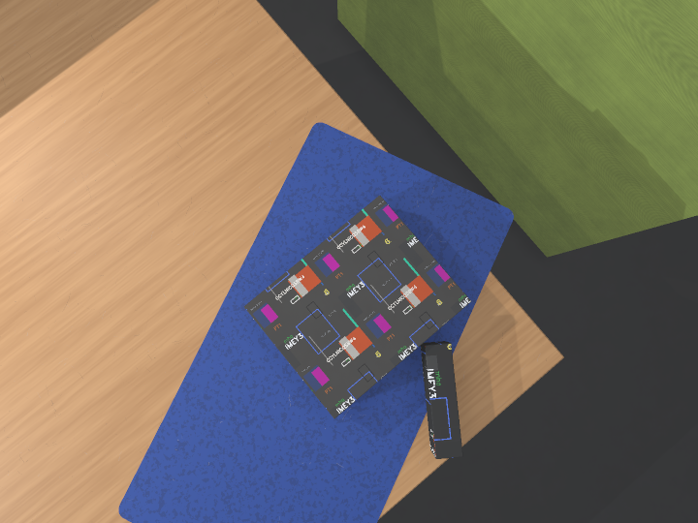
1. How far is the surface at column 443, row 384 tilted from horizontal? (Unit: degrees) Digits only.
0
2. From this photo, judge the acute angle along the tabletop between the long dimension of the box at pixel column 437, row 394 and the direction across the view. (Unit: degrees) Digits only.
85
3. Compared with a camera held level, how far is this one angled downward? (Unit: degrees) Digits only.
84
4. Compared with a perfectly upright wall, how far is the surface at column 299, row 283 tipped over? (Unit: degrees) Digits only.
90
